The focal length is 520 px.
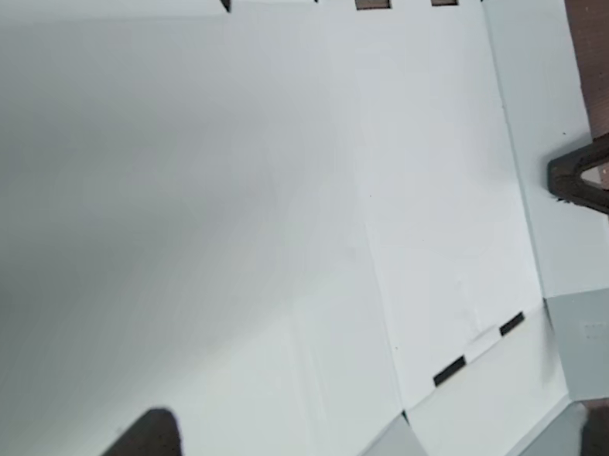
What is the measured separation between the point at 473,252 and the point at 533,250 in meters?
0.046

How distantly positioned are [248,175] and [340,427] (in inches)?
3.48

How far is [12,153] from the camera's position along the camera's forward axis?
13.4 cm

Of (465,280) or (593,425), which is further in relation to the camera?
(465,280)

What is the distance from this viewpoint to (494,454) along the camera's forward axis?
24.0 centimetres

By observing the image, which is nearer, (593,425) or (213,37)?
(593,425)

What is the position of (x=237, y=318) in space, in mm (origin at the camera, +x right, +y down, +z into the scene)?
(-19, 24, 169)

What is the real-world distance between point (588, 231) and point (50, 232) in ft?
0.731

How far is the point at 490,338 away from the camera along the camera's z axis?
238 millimetres

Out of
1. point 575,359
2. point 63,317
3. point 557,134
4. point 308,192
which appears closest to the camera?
point 63,317

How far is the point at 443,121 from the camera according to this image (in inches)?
8.72

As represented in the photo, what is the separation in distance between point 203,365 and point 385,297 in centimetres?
7.3

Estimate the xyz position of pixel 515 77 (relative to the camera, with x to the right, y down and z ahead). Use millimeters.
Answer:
(106, -70, 240)

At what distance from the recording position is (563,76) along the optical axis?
229 mm

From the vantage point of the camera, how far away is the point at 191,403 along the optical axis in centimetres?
16.2

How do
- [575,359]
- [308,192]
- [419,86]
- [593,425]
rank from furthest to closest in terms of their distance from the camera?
[575,359] > [419,86] > [308,192] > [593,425]

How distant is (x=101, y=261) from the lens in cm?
14.7

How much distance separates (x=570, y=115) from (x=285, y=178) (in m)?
0.148

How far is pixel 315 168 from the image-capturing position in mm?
184

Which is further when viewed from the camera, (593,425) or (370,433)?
(370,433)

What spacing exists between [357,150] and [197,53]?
0.222ft

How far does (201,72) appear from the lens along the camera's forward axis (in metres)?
0.159

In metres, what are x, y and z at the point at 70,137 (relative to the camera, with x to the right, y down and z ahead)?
(-0.059, -0.023, 0.141)
